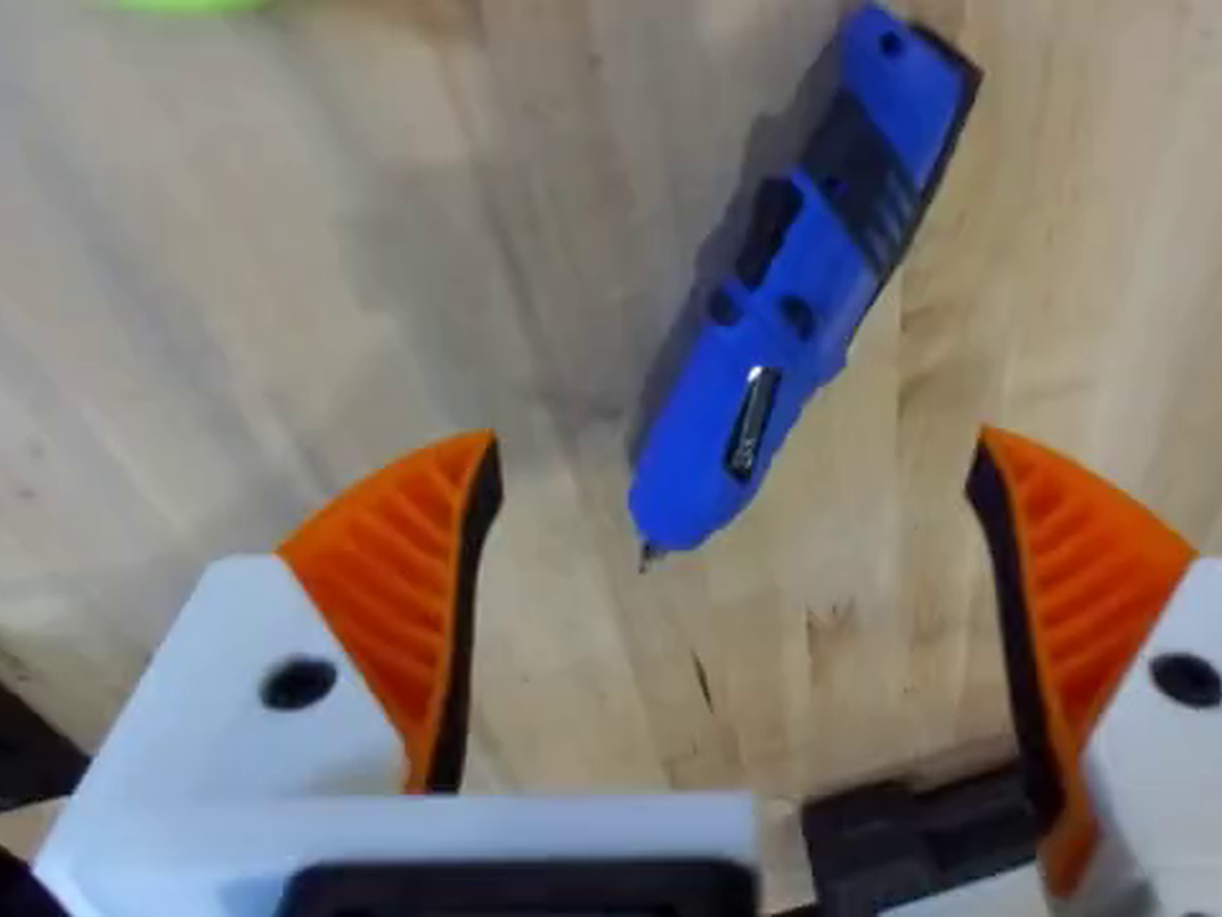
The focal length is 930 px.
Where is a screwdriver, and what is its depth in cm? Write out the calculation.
Pixel: (803, 281)
Endpoints: (729, 271), (854, 334)
Size in the image = √((854 − 729)² + (334 − 271)²) = 140 px
True size ≈ 4.6 cm
Depth = focal length × true size ÷ size in the image = 930 × 4.6 ÷ 140 = 30.6 cm
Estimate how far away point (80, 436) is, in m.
0.31
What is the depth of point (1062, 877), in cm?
14.1
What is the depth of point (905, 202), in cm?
28.3
